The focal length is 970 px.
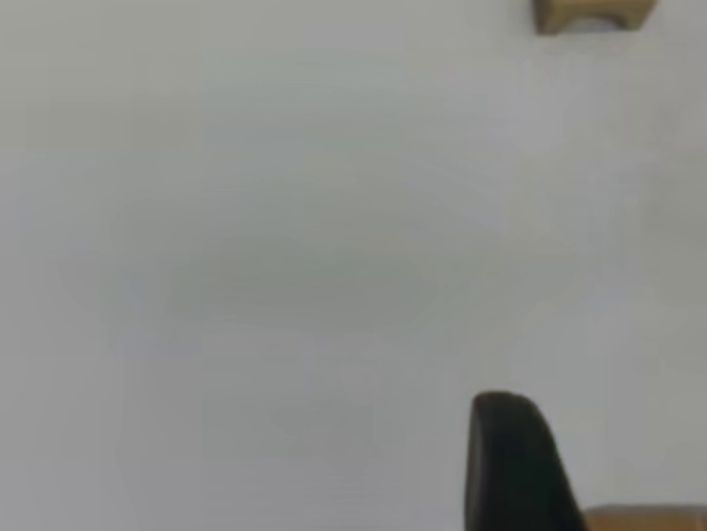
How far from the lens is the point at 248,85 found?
56.7 centimetres

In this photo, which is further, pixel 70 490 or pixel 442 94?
pixel 442 94

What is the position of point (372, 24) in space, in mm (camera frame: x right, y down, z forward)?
(11, -146, 586)

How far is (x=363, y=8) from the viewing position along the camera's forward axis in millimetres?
591

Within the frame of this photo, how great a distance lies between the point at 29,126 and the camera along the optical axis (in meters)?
0.553

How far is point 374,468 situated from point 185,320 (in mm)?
124

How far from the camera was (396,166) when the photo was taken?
1.799ft

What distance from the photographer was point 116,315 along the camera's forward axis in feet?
1.669

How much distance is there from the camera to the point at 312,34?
0.582 meters

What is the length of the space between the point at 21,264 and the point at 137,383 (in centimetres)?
9.5

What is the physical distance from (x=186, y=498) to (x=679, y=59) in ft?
1.229

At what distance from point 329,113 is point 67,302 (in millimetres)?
182

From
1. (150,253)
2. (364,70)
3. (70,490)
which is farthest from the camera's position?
(364,70)

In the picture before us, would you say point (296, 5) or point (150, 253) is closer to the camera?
point (150, 253)

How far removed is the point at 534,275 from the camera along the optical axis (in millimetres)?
524

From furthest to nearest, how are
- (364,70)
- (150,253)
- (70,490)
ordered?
(364,70)
(150,253)
(70,490)

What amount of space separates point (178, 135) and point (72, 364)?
0.144 m

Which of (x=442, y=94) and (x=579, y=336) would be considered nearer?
(x=579, y=336)

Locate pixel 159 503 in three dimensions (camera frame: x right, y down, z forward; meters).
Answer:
(-0.094, 0.115, 0.471)

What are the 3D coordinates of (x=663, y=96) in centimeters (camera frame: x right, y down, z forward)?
(17.8, -9.8, 57.1)

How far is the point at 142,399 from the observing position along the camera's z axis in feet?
1.612

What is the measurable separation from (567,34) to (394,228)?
0.167 metres

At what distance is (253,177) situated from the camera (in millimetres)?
543
